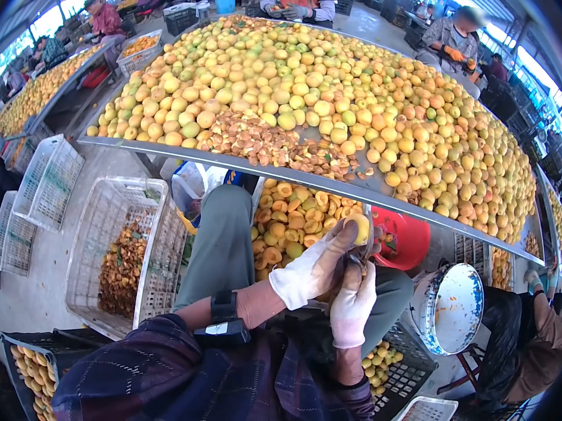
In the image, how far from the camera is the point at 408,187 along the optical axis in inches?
19.30

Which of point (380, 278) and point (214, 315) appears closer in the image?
point (214, 315)

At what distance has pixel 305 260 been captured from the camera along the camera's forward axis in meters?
0.282

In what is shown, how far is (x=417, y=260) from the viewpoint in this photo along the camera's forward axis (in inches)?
28.22

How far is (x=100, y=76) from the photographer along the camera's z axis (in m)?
1.160

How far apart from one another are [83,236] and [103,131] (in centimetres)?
38.7

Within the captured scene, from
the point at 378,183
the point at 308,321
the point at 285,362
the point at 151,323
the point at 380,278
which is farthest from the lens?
the point at 378,183

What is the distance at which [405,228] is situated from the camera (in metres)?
0.903

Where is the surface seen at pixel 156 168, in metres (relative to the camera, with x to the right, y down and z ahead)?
(-0.533, -0.182, 0.802)

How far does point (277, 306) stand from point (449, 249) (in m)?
1.121

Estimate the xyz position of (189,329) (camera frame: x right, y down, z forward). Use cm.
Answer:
(-12.2, 16.1, 23.9)

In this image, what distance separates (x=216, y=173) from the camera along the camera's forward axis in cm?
84.6

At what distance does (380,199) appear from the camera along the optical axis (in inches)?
17.69

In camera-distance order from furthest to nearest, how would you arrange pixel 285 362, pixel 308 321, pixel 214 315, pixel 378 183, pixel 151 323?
pixel 378 183 > pixel 308 321 > pixel 214 315 > pixel 285 362 > pixel 151 323

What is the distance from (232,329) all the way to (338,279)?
173mm

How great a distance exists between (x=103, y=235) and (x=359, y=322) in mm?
924

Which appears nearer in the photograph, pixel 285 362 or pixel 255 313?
pixel 285 362

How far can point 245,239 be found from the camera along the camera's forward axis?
45.6 cm

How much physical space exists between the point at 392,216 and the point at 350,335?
0.826m

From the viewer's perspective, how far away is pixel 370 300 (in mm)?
267

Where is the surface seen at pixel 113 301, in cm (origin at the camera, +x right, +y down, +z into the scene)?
(-67.1, 36.8, 61.8)

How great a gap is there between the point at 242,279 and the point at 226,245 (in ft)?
0.338

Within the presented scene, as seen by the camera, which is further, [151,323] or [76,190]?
[76,190]
